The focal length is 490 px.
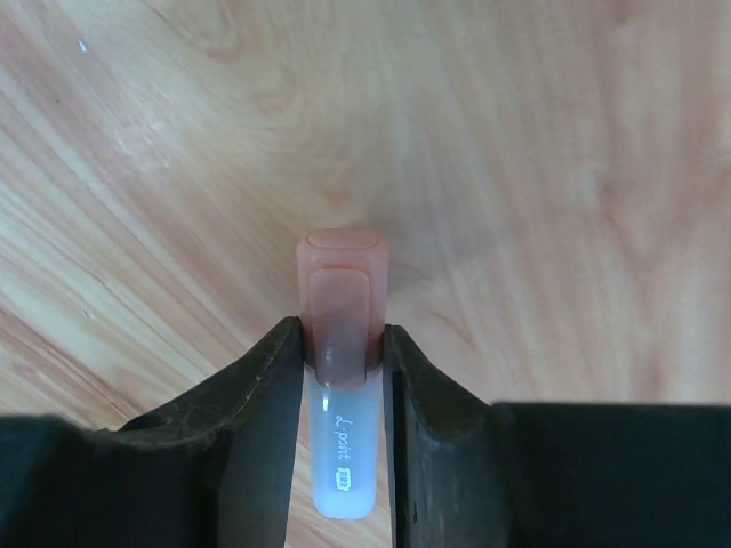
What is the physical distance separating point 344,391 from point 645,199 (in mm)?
119

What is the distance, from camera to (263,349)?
0.11 meters

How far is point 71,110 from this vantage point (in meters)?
0.12

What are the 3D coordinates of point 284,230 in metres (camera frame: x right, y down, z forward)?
(-0.024, -0.013, 0.146)

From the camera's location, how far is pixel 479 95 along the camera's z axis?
13.3 cm

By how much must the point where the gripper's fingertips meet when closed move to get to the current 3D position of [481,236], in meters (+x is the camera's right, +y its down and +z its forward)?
(0.045, -0.029, 0.012)

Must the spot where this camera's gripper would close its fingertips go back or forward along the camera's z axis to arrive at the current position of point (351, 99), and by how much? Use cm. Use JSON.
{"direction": "back", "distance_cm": 2.2}

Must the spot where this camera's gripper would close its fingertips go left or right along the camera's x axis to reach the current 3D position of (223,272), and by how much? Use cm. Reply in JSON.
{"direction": "left", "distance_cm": 3.7}

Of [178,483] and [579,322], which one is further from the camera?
[579,322]

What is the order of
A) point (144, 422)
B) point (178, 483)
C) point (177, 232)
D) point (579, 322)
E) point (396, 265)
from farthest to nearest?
point (579, 322), point (396, 265), point (177, 232), point (144, 422), point (178, 483)

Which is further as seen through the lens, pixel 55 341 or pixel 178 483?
pixel 55 341

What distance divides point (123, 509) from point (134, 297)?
4.61 inches

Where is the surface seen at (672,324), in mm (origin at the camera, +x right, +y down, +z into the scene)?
(131, 22, 208)

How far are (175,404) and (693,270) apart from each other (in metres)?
0.20

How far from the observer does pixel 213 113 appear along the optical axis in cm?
12.3

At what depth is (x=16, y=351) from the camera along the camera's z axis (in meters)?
0.15

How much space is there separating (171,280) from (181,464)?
109mm

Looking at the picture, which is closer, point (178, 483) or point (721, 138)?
point (178, 483)

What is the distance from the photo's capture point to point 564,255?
0.17m

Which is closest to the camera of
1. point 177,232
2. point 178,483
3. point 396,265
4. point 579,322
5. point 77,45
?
point 178,483

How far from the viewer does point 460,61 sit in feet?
0.42

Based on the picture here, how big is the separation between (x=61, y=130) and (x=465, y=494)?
12.5 cm

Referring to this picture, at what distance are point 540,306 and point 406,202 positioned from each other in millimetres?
74

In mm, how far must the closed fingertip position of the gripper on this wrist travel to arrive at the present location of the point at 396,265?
29

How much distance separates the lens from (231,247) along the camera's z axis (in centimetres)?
14.6

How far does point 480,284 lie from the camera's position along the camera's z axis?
0.17m

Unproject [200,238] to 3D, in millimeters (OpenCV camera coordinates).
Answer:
(-48, -10, 142)
